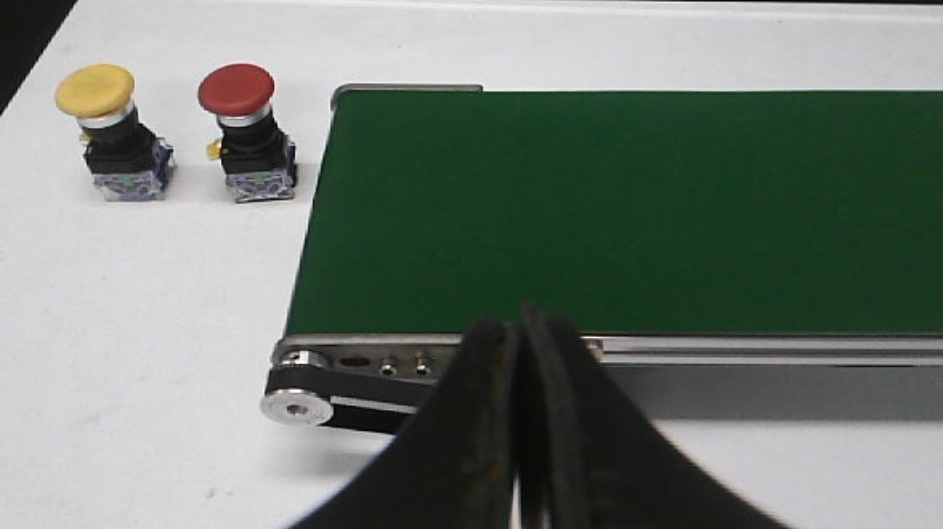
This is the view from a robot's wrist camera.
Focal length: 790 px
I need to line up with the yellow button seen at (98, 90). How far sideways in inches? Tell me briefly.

Estimate: 8.2 inches to the left.

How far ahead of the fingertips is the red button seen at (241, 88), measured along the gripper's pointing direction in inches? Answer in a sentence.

I'd say 12.2 inches.

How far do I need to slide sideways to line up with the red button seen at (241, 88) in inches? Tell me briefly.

From here, 5.4 inches to the left.

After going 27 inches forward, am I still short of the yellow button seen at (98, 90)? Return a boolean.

False

